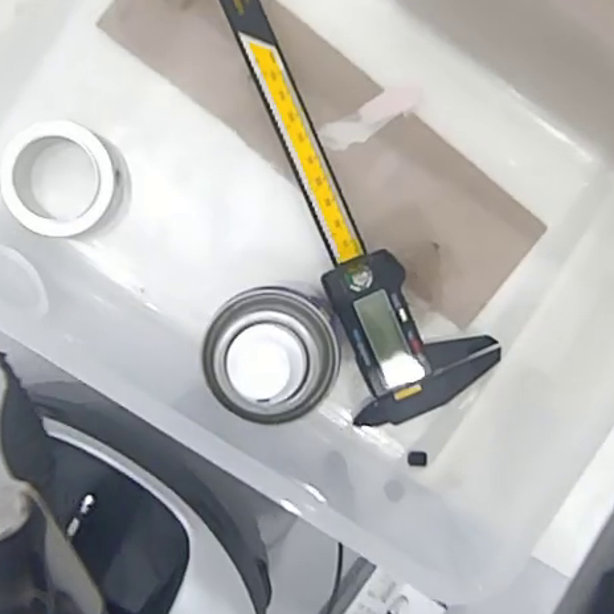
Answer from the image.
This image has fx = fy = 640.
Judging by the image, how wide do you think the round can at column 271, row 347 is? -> 0.040 m
